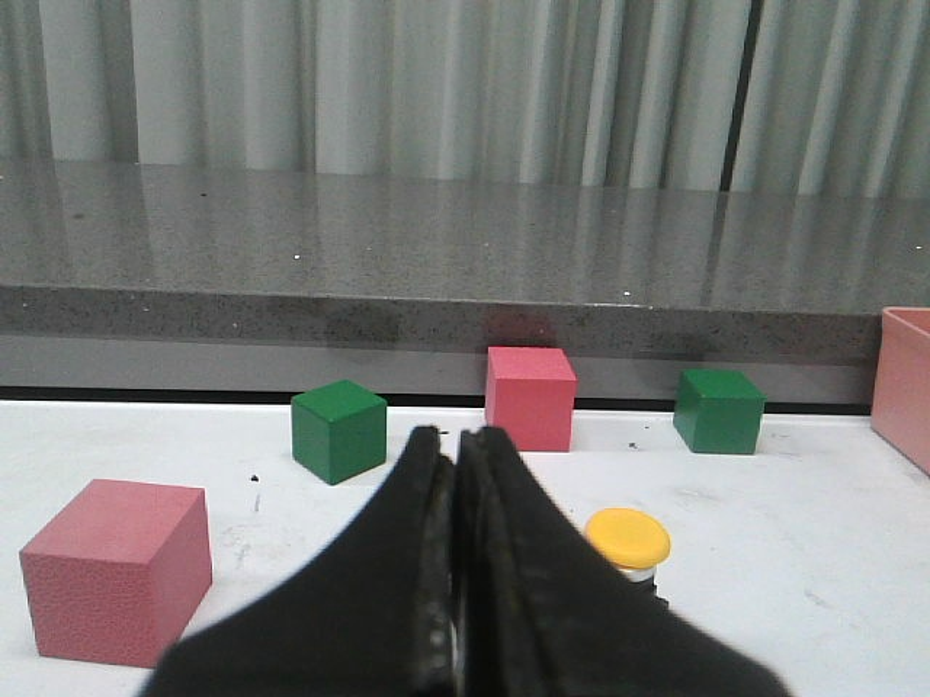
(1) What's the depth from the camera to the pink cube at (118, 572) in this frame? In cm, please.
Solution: 31.4 centimetres
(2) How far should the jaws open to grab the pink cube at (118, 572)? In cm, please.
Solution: 9.1 centimetres
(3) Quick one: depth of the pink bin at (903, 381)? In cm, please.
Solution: 54.4 centimetres
